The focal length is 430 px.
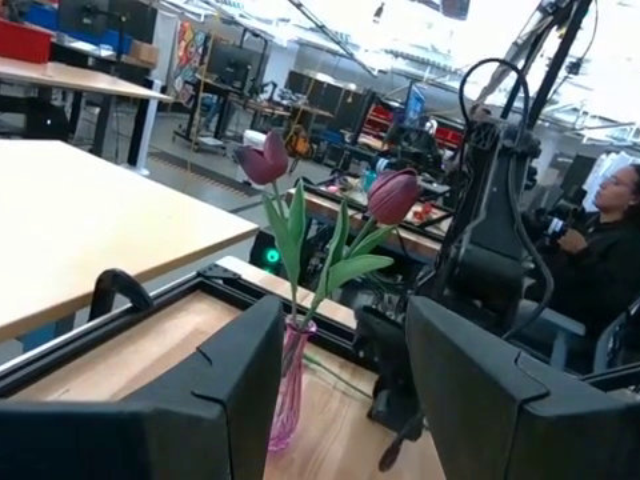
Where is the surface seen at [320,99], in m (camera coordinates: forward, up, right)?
(5.419, 1.760, 0.005)

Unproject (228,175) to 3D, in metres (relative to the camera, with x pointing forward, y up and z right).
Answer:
(5.056, 0.758, -1.074)

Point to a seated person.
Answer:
(610, 254)

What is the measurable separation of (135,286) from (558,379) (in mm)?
614

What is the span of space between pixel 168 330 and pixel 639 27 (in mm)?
5509

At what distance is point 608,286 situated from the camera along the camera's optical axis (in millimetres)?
1977

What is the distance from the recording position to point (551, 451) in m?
0.05

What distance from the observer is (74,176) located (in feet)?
3.56

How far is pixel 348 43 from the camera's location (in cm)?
536.2

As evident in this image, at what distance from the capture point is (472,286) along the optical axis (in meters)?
0.43

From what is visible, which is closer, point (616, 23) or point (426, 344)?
point (426, 344)

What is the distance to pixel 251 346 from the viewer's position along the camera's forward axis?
0.245 ft

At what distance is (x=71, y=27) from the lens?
3.72 m

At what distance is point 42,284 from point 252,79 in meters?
5.28

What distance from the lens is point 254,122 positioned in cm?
556.1

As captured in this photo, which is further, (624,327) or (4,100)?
(4,100)

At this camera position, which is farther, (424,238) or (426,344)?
(424,238)

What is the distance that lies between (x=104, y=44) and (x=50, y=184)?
3.84 m
